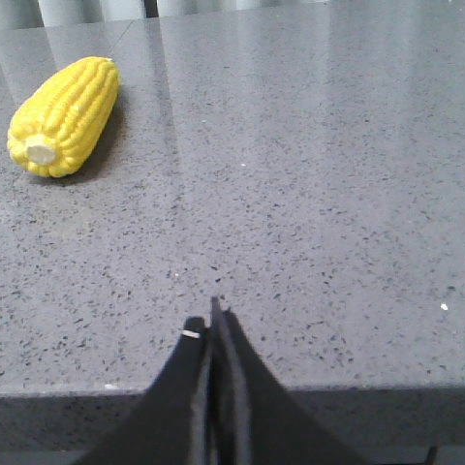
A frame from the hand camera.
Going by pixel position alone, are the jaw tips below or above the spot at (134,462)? above
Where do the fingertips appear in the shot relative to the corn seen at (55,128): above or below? below
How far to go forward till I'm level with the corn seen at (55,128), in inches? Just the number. 7.3
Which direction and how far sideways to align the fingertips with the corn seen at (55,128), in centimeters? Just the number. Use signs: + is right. -9.2
